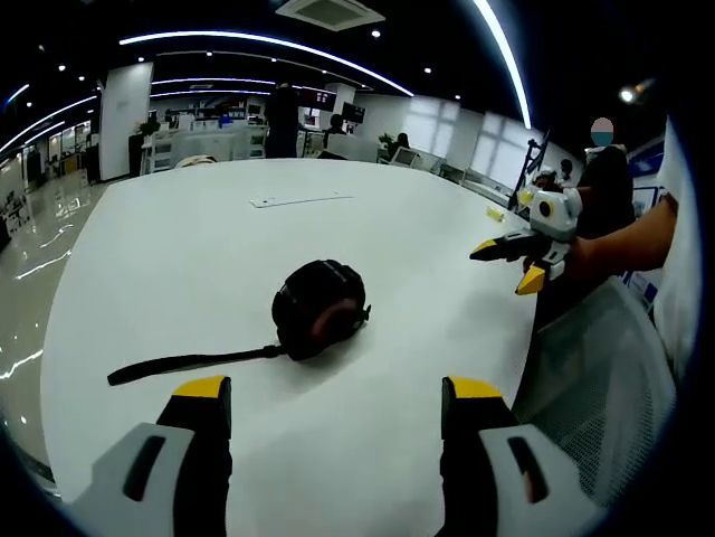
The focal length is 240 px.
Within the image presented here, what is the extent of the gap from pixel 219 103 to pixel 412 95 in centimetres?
525.1

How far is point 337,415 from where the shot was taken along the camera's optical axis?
0.173 m

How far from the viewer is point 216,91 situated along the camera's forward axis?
3.874 metres

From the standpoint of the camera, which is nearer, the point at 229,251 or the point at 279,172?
the point at 229,251

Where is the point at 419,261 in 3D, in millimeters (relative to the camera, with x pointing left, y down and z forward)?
(-132, -22, 428)

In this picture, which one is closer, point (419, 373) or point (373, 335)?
point (419, 373)

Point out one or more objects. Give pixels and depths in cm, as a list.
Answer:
- tape measure [318, 308]: 18.1 cm

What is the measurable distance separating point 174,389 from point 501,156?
6247 mm

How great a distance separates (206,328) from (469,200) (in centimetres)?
145.2

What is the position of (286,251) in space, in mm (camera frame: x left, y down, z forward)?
(99, -34, 365)

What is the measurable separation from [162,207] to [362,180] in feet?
2.408

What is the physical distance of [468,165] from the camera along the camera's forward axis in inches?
188.19

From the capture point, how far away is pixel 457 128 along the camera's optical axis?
474.5cm

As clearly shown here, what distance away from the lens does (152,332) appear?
0.595 ft

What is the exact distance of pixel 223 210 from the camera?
1.461 feet

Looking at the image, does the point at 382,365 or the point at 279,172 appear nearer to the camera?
the point at 382,365

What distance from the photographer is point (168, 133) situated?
78.03 inches

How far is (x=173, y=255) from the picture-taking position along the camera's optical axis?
0.291 m
